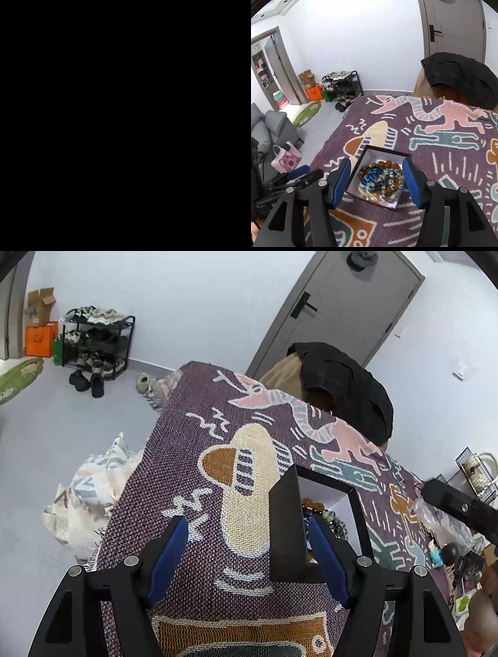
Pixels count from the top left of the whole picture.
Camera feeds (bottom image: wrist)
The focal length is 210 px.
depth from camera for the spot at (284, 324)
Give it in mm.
Close to 1366 millimetres.

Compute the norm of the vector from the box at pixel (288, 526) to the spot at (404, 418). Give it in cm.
Roughly 136.1 centimetres.

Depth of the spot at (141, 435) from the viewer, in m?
Somewhere near 1.165 metres.

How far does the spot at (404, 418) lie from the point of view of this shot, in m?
Approximately 1.093 metres.

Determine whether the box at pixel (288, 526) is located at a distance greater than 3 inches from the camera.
Yes.

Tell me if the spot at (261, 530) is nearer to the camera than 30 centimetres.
Yes.

